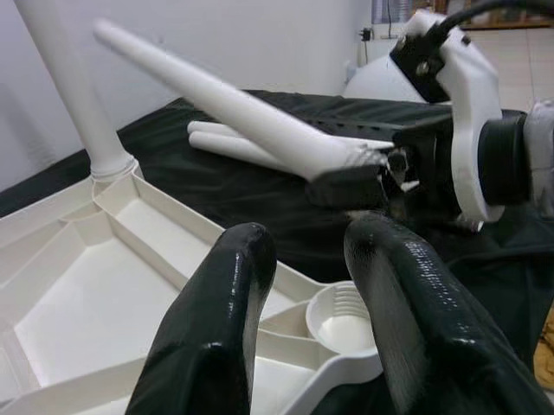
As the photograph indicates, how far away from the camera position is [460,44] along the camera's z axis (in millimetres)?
184

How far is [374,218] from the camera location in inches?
3.58

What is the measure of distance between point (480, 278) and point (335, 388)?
0.131 meters

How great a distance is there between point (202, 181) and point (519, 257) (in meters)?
0.313

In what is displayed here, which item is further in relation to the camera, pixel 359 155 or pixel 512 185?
pixel 359 155

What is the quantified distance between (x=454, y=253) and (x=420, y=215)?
2.67 inches

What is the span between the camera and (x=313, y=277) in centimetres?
25.6

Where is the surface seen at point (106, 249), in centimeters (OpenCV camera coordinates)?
(-15.5, 4.1, 30.8)

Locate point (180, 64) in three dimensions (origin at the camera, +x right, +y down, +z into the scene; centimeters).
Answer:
(-9.2, -12.8, 31.8)

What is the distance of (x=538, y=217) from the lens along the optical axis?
11.20 inches

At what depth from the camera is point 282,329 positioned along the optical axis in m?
0.207

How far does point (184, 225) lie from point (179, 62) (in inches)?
5.87

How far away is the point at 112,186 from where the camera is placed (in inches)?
13.80

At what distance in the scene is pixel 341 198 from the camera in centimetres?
22.0

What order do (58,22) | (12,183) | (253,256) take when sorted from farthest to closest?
1. (12,183)
2. (58,22)
3. (253,256)

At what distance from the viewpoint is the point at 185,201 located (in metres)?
0.372

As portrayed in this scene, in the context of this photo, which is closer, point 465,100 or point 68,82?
point 465,100

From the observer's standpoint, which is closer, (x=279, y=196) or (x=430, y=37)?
(x=430, y=37)

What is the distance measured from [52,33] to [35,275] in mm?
215

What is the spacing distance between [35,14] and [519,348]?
44.9cm

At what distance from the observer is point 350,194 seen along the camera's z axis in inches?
8.50

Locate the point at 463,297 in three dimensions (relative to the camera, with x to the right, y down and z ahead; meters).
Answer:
(0.032, 0.016, 0.060)

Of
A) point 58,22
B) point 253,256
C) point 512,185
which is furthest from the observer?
point 58,22
